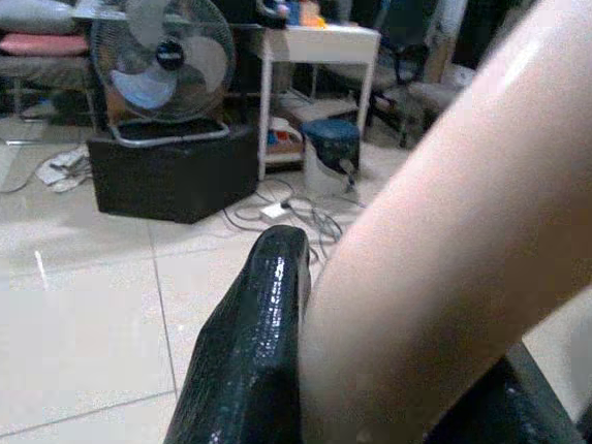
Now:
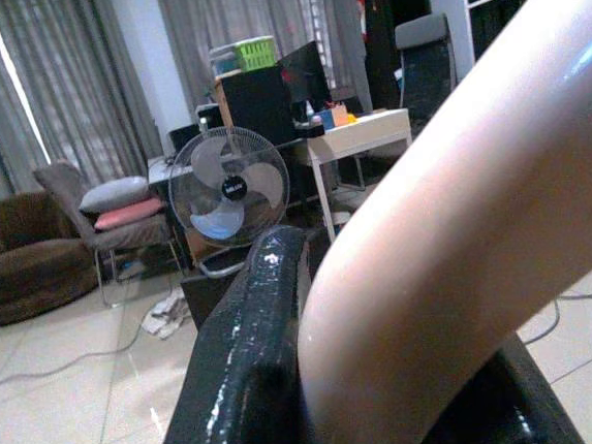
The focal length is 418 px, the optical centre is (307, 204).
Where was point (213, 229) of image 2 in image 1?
[135, 94]
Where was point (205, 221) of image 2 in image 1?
[127, 82]
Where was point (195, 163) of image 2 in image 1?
[132, 11]
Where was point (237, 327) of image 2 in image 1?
on the gripper
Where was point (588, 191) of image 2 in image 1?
out of view
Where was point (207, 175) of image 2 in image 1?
[142, 29]
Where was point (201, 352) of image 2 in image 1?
on the gripper
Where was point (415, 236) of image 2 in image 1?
moved
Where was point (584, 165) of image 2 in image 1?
out of view
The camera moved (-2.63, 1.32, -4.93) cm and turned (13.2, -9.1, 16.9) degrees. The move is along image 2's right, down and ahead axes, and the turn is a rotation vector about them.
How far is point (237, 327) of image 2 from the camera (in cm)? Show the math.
Same point in image 1: it moves with the camera, so can't triangulate
Depth ~ 5.9 cm
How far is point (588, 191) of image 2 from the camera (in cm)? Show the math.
Same point in image 1: out of view, so can't triangulate
Depth ~ 5.1 cm
